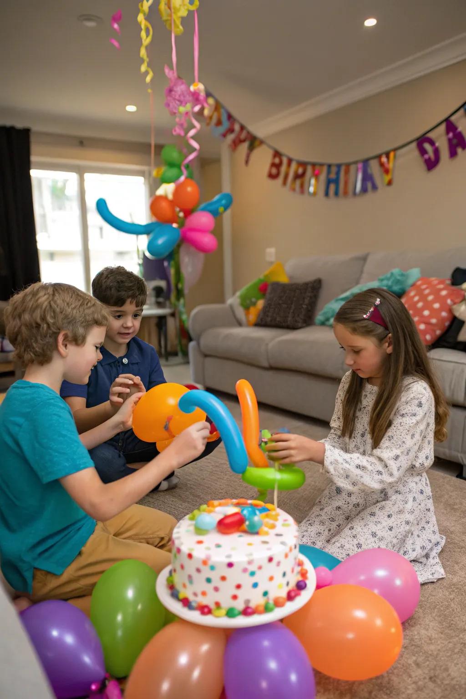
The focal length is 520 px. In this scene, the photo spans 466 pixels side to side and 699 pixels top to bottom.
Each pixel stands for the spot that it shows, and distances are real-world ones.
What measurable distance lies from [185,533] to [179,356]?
15.6 feet

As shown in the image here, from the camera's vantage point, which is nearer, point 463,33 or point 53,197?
point 463,33

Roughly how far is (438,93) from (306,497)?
2.96 metres

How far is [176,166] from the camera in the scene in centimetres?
446

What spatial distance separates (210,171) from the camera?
19.7 ft

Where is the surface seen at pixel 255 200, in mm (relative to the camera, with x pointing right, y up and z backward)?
(231, 1528, -5332)

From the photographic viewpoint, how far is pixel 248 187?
5.43 meters

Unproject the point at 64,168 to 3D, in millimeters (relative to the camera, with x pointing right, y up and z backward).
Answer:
(-1763, 1897, -5438)

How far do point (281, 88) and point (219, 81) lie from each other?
0.52m

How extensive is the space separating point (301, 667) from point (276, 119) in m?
4.83

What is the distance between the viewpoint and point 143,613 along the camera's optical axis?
3.42ft

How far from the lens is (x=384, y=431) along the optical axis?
1479mm

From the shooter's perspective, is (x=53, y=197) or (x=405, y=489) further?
(x=53, y=197)

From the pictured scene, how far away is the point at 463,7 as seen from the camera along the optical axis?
296 cm

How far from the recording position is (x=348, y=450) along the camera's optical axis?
1649mm

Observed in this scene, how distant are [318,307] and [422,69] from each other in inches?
70.1

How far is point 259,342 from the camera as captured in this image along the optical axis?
3.35m

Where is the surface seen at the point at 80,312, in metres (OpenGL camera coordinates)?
(-0.33, 0.08, -1.13)

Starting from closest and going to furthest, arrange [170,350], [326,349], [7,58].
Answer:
[326,349] → [7,58] → [170,350]

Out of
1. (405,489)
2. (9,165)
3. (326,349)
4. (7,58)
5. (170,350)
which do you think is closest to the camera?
(405,489)

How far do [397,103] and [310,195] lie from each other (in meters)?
1.07

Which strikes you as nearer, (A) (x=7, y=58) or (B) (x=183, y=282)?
(A) (x=7, y=58)

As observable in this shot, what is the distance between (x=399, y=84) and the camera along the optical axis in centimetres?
377
